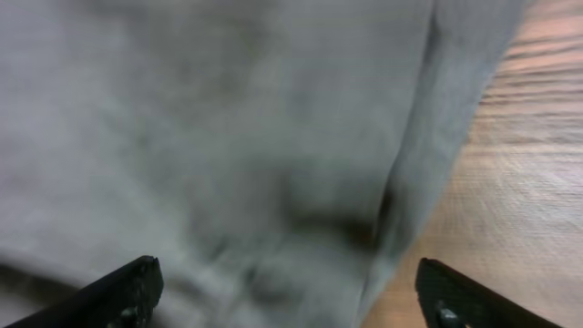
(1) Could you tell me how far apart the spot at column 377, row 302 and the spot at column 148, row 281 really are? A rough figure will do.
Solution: 3 inches
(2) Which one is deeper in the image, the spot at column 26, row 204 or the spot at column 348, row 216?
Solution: The spot at column 26, row 204
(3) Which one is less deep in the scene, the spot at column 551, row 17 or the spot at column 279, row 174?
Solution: The spot at column 551, row 17
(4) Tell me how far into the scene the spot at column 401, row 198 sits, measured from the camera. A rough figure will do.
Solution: 4 inches
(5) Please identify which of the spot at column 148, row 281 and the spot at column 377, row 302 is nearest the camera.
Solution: The spot at column 148, row 281
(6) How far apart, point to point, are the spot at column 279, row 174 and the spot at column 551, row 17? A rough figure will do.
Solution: 3 inches
